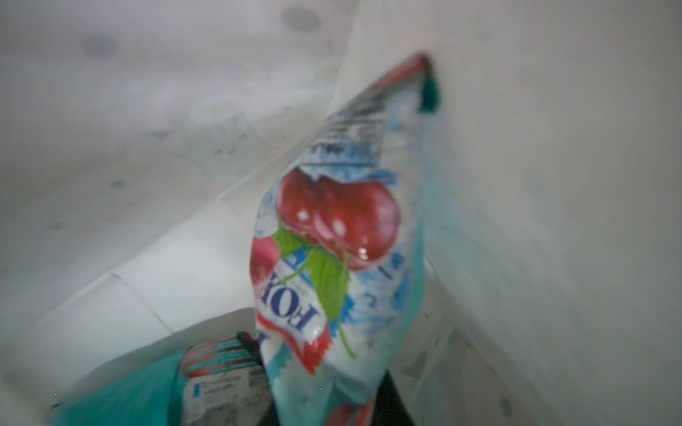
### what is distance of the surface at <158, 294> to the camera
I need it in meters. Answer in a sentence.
The surface at <158, 294> lies at roughly 0.151 m from the camera.

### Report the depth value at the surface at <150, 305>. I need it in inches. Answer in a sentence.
The surface at <150, 305> is at a depth of 6.0 in.

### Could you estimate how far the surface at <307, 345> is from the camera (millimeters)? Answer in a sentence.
From the lens, the surface at <307, 345> is about 66 mm away.

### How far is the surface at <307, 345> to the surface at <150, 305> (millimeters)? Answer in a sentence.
The distance from the surface at <307, 345> to the surface at <150, 305> is 141 mm.

